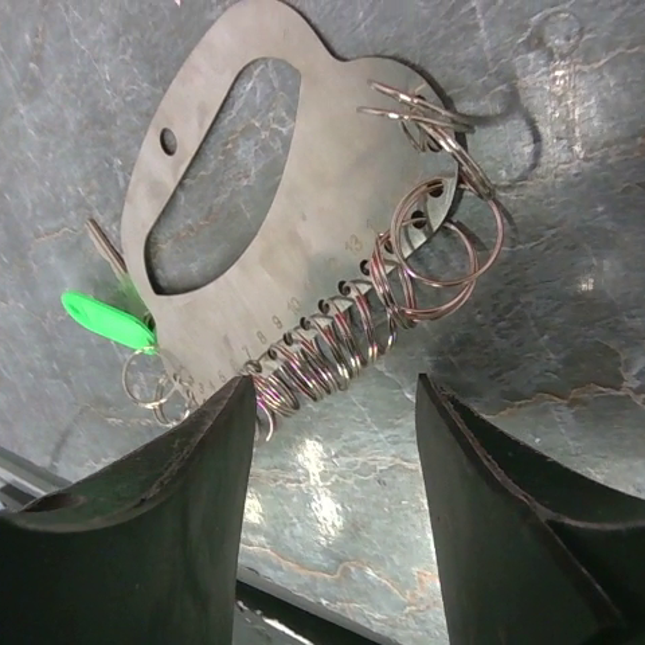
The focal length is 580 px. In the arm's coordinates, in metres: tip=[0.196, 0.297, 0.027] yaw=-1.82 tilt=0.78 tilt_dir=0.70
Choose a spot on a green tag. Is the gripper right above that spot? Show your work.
Green tag: pixel (105, 321)
Where the gripper would land: (368, 369)
Gap right in the image ≈ -0.122 m
Gap up in the image ≈ -0.019 m, after correcting for the viewing angle (in raw pixels, the point is above the landing spot)
Image right, in the arm's axes = (cos(yaw), sin(yaw)) = (cos(-1.82), sin(-1.82)) = (-0.247, -0.969)
Image up, in the arm's axes = (-sin(yaw), cos(yaw)) = (0.969, -0.247)
Move = gap right · image right + gap up · image up = -0.122 · (-0.247, -0.969) + (-0.019) · (0.969, -0.247) = (0.012, 0.123) m
Goal = tip + move = (0.196, 0.297) + (0.012, 0.123) = (0.208, 0.420) m
Length of the move = √(0.012² + 0.123²) = 0.124 m
Lined up (within 0.02 m)? 0.124 ≥ 0.02, so no
